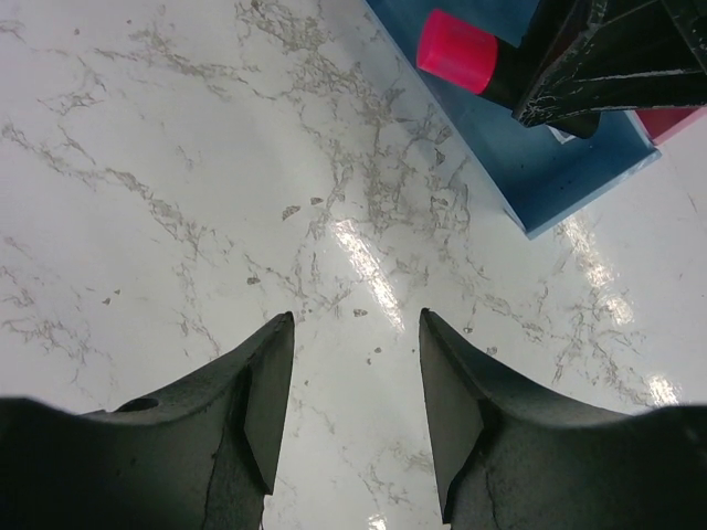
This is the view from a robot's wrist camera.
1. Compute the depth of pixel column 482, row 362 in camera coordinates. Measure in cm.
9.7
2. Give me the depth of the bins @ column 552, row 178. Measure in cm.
28.3
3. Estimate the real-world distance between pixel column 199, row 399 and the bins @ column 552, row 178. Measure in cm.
27.1
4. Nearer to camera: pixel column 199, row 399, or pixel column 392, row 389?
pixel column 199, row 399
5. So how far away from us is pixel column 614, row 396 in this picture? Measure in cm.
33.0
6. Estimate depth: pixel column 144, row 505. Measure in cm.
5.3
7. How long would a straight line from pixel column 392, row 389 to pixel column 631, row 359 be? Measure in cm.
18.1
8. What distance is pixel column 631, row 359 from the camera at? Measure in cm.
32.1
